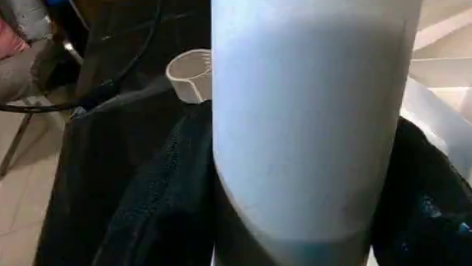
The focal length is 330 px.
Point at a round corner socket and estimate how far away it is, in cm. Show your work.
Position in the image: (191, 73)
Edges: (187, 51), (189, 103)
Span in pixels = √((189 − 187)² + (103 − 51)²) = 52 px
True span ≈ 5.9 cm
Depth = focal length × true span ÷ span in pixels = 330 × 5.9 ÷ 52 = 37.4 cm
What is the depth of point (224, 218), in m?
0.08
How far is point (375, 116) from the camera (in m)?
0.06
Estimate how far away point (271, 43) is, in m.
0.06
